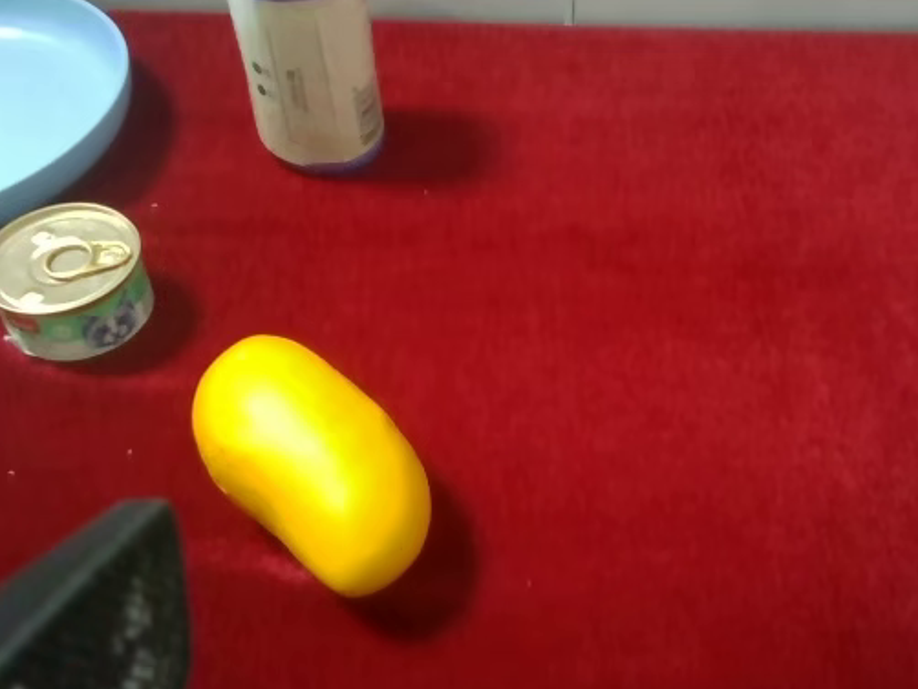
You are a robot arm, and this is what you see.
Operator: Which way should I jog the tool to line it up with the can at x=72, y=287, left or right?
Robot: left
